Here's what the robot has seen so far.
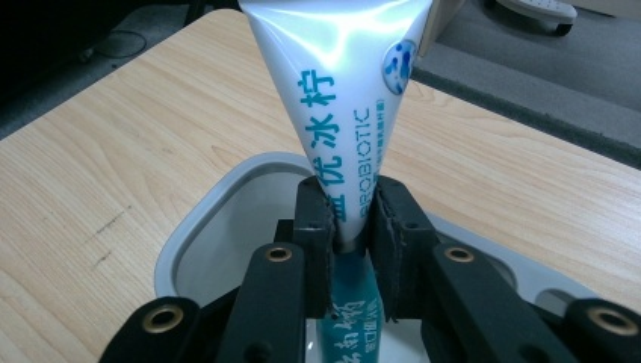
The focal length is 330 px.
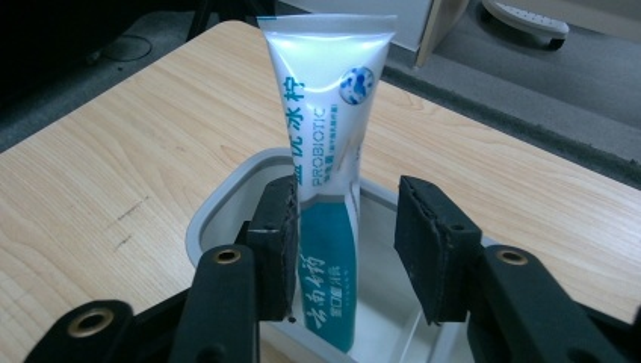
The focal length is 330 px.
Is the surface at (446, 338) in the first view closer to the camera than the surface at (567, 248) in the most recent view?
yes
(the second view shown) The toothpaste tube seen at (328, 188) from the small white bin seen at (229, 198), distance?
0.070 m
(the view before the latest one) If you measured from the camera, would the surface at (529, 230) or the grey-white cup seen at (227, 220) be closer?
the grey-white cup seen at (227, 220)
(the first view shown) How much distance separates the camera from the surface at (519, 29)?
1.443 m
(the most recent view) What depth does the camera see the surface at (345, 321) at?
0.162 m
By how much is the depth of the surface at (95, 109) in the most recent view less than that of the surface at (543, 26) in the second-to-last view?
1.113 m
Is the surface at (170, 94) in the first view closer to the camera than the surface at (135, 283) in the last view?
no
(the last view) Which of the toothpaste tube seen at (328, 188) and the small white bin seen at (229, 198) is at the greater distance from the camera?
the small white bin
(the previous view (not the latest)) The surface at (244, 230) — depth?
0.151 m
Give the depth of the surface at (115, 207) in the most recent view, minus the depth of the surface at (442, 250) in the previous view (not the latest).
0.205 m
